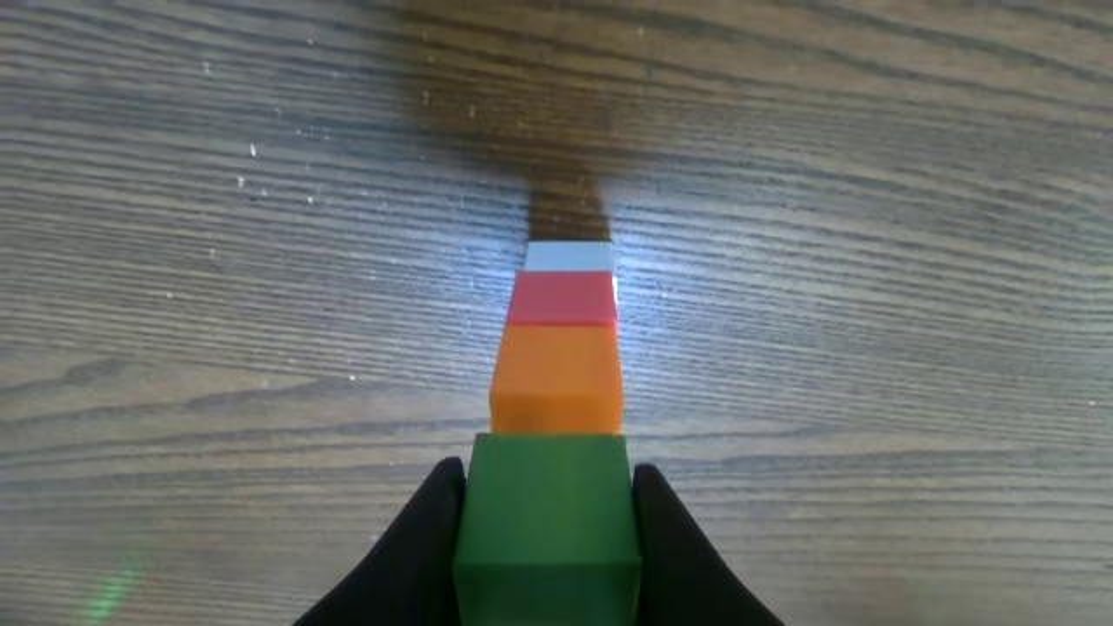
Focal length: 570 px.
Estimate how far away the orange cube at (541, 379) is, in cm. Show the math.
Actual size ≈ 2.5 cm
Edge pixels: (494, 379), (621, 379)
Apparent size = 621 − 494 = 127 px
Distance from the camera = focal length × actual size ÷ apparent size = 570 × 2.5 ÷ 127 = 11.2 cm
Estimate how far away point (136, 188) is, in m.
0.170
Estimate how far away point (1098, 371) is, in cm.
19.3
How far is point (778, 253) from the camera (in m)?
0.175
